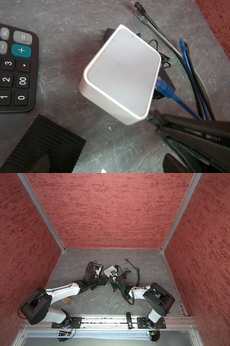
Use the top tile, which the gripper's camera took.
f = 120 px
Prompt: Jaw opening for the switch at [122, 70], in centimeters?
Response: 6.9 centimeters

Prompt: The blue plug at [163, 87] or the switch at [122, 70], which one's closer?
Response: the switch

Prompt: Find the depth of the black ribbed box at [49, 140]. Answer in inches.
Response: 5.3 inches

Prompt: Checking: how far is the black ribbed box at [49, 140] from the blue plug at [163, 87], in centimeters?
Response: 14.9 centimeters

